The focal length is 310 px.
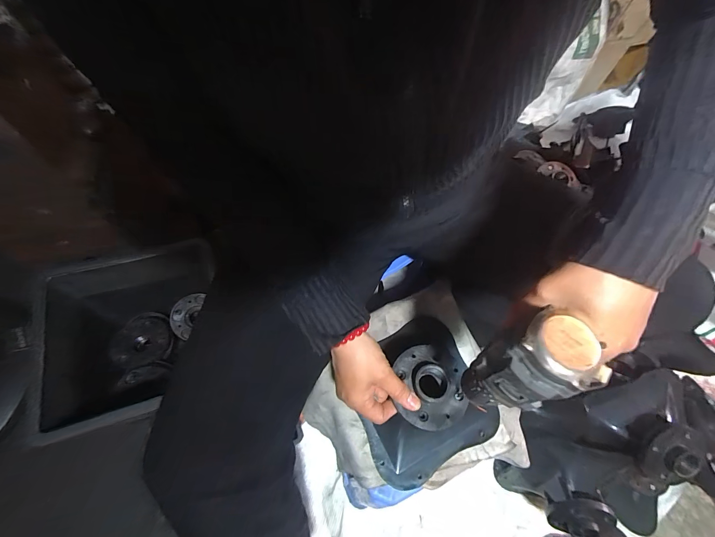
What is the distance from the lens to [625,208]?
0.722 feet

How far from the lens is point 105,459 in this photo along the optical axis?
23.54 inches

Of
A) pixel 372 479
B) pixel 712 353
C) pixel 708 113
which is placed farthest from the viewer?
pixel 712 353

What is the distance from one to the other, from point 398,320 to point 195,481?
0.32 meters

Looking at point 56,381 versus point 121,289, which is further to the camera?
point 121,289

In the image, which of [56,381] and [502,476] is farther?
[502,476]

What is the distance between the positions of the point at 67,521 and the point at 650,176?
3.016 feet

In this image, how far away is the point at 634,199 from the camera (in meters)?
0.22

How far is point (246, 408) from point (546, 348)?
0.31 metres

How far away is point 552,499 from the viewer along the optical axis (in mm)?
519

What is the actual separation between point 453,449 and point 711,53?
1.451ft

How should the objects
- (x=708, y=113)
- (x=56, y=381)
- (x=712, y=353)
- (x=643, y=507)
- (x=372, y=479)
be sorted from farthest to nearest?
1. (x=643, y=507)
2. (x=712, y=353)
3. (x=56, y=381)
4. (x=372, y=479)
5. (x=708, y=113)

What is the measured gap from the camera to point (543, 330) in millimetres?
213

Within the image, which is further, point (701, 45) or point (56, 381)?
point (56, 381)

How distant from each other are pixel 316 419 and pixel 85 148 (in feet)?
1.90

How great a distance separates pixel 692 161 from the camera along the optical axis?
20.6cm

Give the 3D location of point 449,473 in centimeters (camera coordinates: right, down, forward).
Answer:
(11.9, 26.4, 40.6)

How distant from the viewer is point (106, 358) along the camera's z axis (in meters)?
0.55

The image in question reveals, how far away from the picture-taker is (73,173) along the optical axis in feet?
1.60

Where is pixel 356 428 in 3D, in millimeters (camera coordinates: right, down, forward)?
(-1, 211, 416)

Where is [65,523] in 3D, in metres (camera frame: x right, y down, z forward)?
(-0.501, 0.437, 0.540)

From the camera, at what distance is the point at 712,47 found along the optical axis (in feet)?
0.68

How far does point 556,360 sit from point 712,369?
1.894 ft
